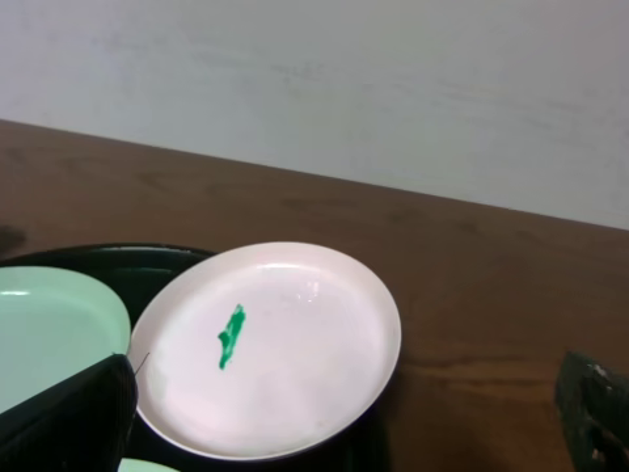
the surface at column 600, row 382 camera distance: 3 in
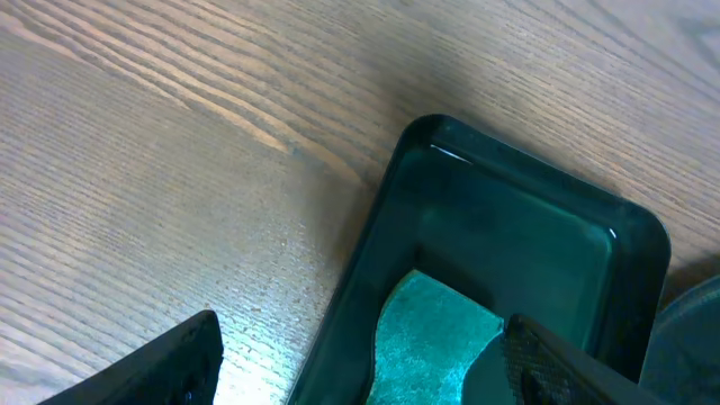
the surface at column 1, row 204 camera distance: 9 in
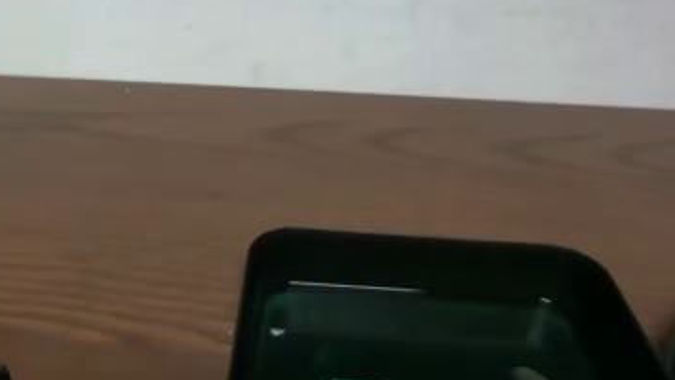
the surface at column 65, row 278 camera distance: 14 in
